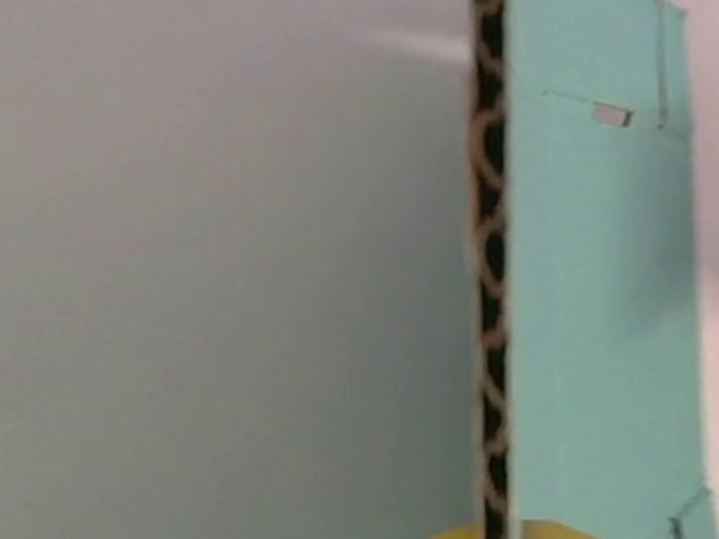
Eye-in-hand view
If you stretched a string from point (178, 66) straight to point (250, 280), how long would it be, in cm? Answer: Looks like 5.9 centimeters.
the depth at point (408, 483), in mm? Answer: Roughly 243 millimeters from the viewpoint.
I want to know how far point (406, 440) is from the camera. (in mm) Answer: Estimated at 246 millimeters.
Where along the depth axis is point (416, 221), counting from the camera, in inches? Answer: About 10.6 inches from the camera.
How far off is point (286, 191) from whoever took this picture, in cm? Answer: Point (286, 191) sits about 24.0 centimeters away.
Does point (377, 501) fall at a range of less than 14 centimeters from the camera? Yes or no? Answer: no
